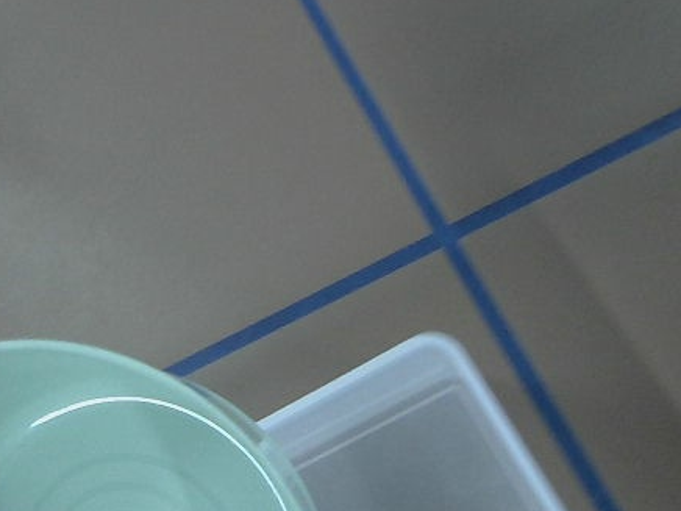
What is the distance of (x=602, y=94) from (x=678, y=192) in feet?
0.218

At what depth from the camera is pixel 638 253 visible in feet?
1.261

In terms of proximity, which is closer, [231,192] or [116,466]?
[116,466]

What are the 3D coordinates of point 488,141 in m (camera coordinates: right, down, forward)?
(0.083, -0.065, 0.415)

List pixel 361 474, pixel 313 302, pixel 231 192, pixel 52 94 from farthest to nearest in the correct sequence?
pixel 52 94, pixel 231 192, pixel 313 302, pixel 361 474

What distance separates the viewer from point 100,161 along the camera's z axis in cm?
48.0

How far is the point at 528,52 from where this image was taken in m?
0.420

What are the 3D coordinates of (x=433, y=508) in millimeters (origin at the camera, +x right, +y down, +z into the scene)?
(47, 129, 383)

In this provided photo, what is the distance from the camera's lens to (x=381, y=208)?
424 mm

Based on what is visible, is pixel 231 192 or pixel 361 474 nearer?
pixel 361 474

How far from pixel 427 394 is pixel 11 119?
35.1 cm

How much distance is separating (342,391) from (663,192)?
0.204 metres

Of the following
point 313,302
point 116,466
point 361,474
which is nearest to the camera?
point 116,466

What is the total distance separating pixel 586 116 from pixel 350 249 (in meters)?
0.148

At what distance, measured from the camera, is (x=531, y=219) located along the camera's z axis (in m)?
0.401

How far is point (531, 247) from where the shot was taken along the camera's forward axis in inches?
15.67

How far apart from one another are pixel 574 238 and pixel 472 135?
0.080 meters

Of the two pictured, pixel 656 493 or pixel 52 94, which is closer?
pixel 656 493

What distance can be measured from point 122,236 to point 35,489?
275 mm

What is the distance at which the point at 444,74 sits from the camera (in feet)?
1.412

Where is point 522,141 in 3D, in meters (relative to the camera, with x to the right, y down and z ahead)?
(0.101, -0.064, 0.410)

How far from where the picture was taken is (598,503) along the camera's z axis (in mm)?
366

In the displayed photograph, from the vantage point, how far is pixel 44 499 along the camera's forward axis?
0.206m
